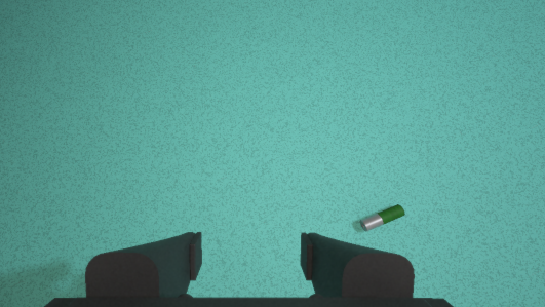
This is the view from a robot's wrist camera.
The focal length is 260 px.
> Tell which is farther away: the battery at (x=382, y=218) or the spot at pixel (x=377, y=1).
the spot at pixel (x=377, y=1)
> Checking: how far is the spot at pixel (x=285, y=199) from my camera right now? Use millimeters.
325 millimeters
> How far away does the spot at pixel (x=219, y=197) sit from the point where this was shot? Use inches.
12.7 inches
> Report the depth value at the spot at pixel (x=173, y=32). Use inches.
15.8 inches
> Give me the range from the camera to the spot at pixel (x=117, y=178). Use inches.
12.8 inches
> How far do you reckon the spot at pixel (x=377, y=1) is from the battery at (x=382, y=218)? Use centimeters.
33.6 centimeters
